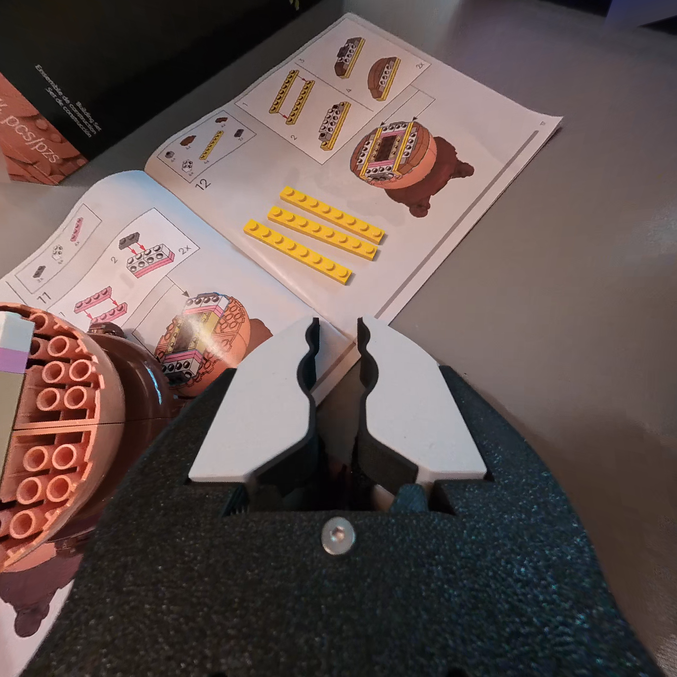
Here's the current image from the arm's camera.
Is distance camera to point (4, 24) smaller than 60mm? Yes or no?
no
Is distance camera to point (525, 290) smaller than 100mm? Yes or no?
no
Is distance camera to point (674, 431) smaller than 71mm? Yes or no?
no
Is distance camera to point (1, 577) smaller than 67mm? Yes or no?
no
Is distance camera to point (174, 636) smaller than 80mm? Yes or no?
yes
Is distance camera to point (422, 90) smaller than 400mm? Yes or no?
yes
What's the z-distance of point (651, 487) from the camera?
Somewhere near 126mm.
